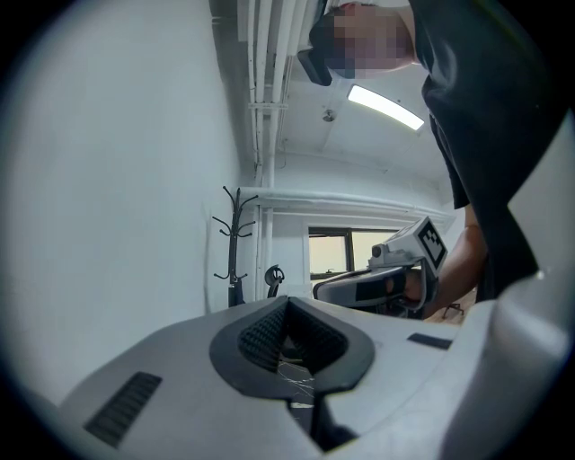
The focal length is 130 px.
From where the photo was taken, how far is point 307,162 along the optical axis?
7.977 ft

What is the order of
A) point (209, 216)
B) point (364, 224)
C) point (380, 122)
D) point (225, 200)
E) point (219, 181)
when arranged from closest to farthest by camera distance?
point (209, 216)
point (219, 181)
point (225, 200)
point (380, 122)
point (364, 224)

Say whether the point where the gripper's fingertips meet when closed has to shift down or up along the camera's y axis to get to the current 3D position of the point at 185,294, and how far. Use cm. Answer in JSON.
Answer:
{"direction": "down", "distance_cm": 34.7}

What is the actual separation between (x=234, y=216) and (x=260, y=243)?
0.96 m

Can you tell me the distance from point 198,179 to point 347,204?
2022 millimetres

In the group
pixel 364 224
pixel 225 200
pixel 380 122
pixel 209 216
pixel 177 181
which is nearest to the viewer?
pixel 177 181

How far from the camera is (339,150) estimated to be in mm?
2522

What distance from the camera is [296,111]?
1.76 meters

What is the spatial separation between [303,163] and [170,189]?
2.30 meters

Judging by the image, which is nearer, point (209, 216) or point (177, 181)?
point (177, 181)

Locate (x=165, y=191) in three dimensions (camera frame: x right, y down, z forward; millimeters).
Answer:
(-607, -193, 530)

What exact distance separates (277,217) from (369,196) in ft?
6.16

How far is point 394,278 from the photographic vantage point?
0.418ft

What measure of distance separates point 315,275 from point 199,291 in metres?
1.96

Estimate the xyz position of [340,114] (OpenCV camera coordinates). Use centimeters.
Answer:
(87.1, -189.8, 173.3)

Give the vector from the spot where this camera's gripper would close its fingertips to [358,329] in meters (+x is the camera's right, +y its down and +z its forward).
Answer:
(0.030, -0.001, -0.053)

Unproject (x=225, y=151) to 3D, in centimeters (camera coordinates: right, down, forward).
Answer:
(-69.8, -89.9, 133.6)

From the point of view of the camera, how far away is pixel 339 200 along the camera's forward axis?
1994 mm

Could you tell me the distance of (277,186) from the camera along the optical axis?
2.15 m

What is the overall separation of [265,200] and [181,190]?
1.29 meters

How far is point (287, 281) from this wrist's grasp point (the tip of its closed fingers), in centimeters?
206.4

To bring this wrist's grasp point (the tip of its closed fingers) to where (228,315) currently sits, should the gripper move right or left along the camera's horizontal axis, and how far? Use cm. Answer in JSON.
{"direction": "left", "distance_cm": 4.5}

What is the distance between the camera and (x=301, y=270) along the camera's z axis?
6.999 feet

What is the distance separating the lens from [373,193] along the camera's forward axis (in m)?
2.46

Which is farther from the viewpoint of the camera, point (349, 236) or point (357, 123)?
point (349, 236)

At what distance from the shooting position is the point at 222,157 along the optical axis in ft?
4.14

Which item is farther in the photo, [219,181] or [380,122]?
[380,122]
